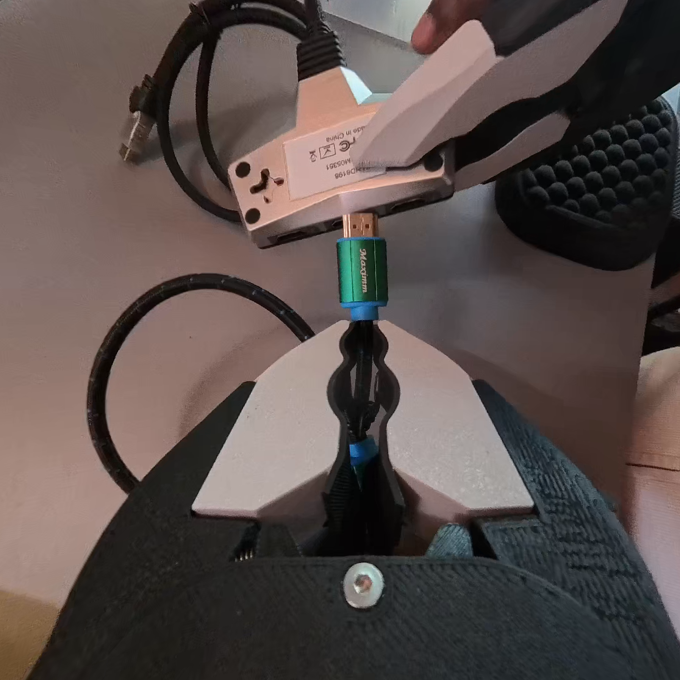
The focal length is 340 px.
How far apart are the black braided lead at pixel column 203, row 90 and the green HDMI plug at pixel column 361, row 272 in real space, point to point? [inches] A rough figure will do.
8 in.
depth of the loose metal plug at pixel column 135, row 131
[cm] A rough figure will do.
25 cm.
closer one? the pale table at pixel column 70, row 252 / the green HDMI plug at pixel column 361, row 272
The green HDMI plug.
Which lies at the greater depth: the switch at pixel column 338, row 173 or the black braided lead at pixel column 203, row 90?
The black braided lead.
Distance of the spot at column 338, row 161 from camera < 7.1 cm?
No.
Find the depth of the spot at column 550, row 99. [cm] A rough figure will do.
13 cm.
